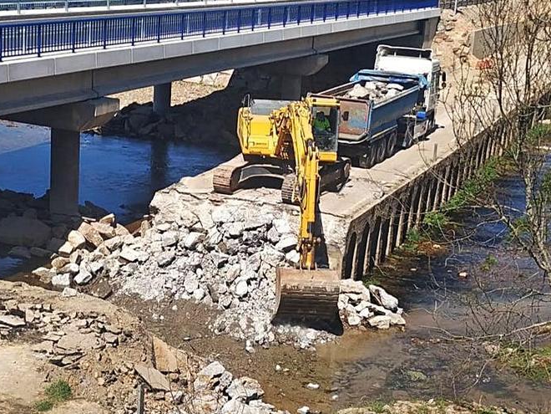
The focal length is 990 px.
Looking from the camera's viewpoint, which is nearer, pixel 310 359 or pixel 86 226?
pixel 310 359

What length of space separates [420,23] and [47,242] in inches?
1187

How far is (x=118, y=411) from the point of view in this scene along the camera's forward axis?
14335 millimetres

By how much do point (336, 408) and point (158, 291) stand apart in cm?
561

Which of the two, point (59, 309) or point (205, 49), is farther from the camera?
point (205, 49)

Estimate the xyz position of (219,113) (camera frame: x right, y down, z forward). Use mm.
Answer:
(-2374, -3940, 41700)

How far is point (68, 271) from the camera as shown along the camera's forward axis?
22.3m

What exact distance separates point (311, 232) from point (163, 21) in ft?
26.8

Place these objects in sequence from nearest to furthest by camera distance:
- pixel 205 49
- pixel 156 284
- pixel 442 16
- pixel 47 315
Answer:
1. pixel 47 315
2. pixel 156 284
3. pixel 205 49
4. pixel 442 16

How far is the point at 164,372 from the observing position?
16.3 metres

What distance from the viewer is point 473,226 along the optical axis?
29.2m

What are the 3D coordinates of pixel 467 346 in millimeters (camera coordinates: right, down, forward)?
(3744, 2713, 19177)

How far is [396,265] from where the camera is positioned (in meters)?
25.7

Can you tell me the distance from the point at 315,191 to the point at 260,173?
4333mm

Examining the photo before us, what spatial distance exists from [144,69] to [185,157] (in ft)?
34.9

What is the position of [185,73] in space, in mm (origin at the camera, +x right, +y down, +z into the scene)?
(-2577, -3836, 28436)

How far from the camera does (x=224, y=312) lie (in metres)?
20.4

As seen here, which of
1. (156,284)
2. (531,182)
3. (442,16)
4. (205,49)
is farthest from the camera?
(442,16)

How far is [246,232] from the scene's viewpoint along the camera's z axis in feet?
72.8

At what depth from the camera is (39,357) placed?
15.3 metres

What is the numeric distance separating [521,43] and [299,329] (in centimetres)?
965

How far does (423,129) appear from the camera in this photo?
111 ft

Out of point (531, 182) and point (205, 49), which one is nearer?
point (531, 182)
